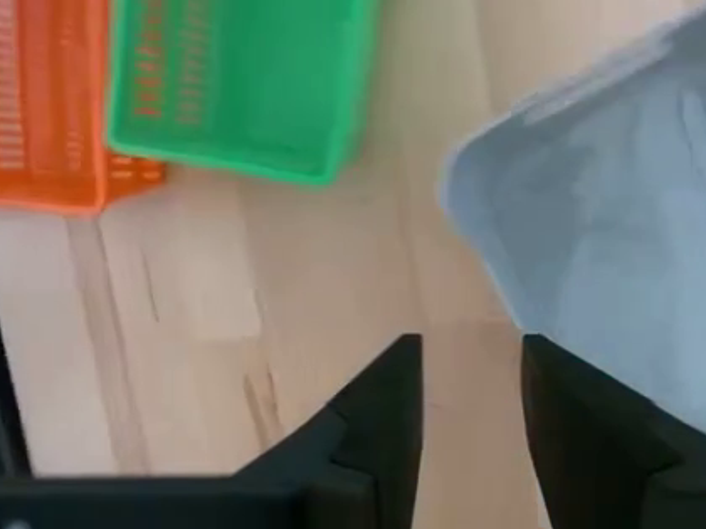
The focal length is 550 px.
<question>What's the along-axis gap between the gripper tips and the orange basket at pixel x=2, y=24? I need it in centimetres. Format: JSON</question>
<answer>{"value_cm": 22.7}</answer>
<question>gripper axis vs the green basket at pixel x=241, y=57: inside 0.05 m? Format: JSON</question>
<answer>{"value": false}</answer>
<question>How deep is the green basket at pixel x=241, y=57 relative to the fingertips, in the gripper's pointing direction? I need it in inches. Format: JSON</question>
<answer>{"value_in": 8.3}</answer>
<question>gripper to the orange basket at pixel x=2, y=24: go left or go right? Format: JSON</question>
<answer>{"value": "left"}</answer>
